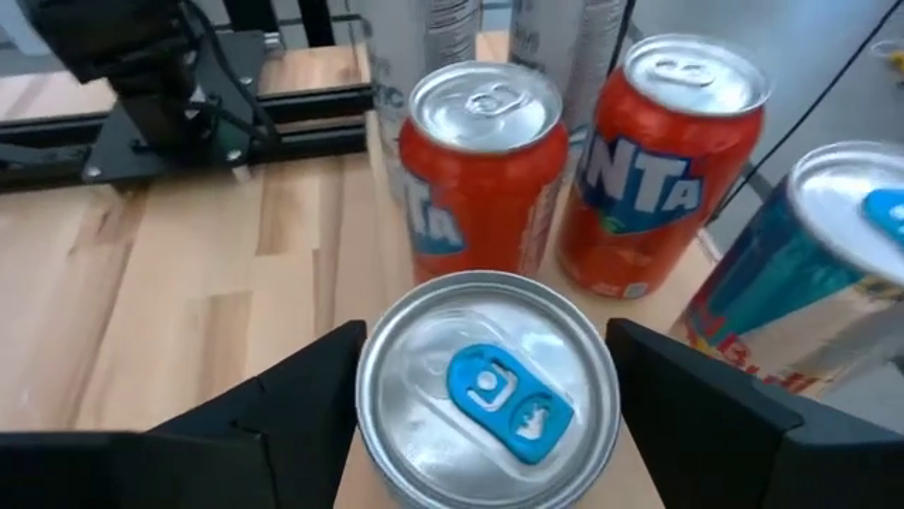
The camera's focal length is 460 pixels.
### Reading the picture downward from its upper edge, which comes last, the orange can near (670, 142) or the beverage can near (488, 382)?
the beverage can

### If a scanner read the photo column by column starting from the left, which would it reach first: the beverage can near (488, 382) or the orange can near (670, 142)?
the beverage can

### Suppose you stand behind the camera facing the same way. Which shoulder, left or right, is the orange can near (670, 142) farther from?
left

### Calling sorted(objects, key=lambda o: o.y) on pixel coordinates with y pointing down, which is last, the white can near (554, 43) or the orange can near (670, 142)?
the orange can

